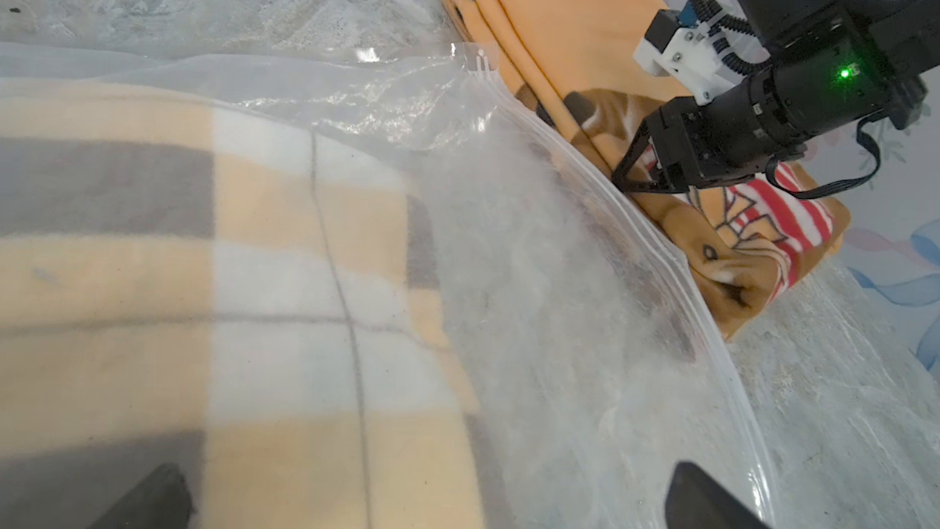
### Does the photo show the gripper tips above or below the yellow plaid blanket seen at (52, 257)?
Below.

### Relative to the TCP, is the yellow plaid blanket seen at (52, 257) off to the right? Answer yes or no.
No.

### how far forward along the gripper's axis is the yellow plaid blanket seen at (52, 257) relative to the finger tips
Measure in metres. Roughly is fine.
0.09

